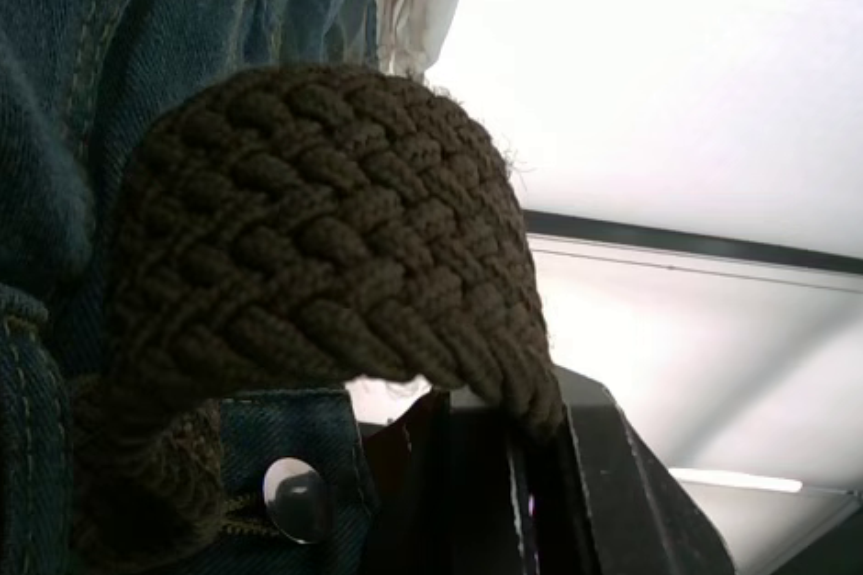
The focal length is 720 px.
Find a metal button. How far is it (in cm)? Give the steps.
Location: (298, 495)
Endpoints: (298, 460), (298, 542)
Size in the image = 542 − 460 = 82 px
Physical size ≈ 1.3 cm
Distance = focal length × physical size ÷ size in the image = 720 × 1.3 ÷ 82 = 11.4 cm
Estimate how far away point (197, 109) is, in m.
0.071
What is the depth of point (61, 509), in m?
0.077
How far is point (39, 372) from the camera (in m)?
0.078
